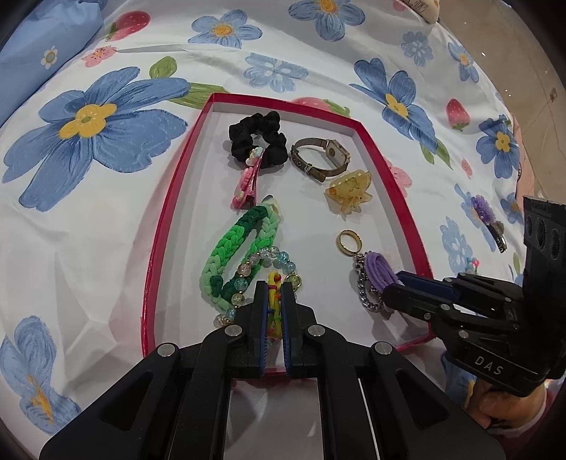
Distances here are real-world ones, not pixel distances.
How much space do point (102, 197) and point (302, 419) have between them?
0.21 m

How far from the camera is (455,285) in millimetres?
121

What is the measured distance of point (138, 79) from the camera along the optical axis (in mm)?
219

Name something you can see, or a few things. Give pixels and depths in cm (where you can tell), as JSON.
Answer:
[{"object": "yellow band", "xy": [274, 304]}, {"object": "black scrunchie", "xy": [258, 138], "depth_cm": 20.7}, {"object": "pink flower clip", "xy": [248, 184], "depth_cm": 16.8}, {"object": "steel chain", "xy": [368, 290]}, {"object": "bead bracelet", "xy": [255, 262]}, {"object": "gold ring", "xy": [348, 241]}]

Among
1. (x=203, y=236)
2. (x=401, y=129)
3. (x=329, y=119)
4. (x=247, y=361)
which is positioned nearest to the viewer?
(x=247, y=361)

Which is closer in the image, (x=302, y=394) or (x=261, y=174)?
(x=302, y=394)

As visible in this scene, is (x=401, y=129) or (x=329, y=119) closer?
(x=329, y=119)

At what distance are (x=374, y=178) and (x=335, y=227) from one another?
103 millimetres

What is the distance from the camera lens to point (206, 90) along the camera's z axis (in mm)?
247

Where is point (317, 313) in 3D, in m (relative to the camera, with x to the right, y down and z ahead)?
(0.030, 0.055, 0.141)

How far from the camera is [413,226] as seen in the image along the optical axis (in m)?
0.18

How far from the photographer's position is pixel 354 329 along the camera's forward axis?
0.14 meters

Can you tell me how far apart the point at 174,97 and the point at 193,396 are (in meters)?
0.30

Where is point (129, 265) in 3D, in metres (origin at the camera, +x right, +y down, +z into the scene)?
(-0.097, 0.022, 0.123)

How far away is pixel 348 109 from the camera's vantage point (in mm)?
308

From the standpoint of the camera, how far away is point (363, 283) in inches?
6.27

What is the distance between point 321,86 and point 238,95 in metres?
0.18

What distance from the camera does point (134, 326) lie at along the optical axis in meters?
0.10
